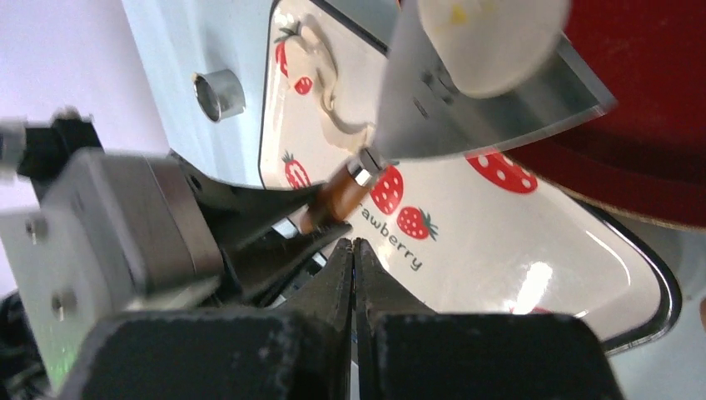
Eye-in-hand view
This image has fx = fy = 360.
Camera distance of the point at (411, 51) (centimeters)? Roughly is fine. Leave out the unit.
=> 14
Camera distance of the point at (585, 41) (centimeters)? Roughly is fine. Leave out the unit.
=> 17
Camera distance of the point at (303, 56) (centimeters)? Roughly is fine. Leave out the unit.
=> 31
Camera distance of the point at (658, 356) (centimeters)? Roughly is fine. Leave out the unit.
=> 21
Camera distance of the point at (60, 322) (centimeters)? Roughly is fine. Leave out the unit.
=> 8
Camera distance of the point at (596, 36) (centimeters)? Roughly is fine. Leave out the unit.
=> 17
